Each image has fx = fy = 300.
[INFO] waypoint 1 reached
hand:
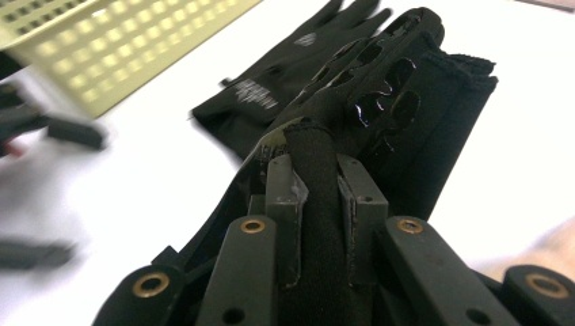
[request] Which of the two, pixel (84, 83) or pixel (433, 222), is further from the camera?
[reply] pixel (84, 83)
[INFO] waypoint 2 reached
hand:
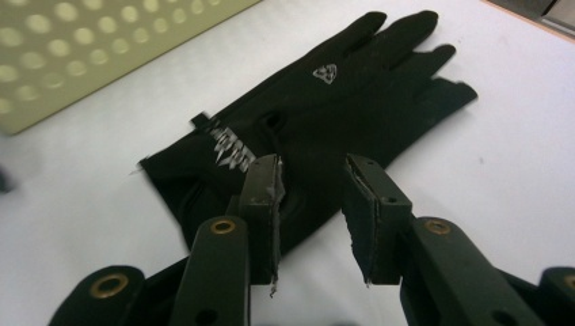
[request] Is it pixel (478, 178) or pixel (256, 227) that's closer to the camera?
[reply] pixel (256, 227)
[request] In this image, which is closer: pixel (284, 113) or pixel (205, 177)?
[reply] pixel (205, 177)
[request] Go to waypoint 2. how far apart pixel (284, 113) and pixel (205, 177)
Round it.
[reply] 2 inches
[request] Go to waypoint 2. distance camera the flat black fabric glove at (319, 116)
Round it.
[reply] 6 inches
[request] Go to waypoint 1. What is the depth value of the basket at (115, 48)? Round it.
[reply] 10 inches
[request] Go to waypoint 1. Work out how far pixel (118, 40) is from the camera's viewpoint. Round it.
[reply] 9 inches
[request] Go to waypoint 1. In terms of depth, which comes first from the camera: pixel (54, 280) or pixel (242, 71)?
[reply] pixel (54, 280)
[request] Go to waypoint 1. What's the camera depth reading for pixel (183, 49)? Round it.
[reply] 11 inches
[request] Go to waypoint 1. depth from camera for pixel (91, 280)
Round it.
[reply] 7 inches
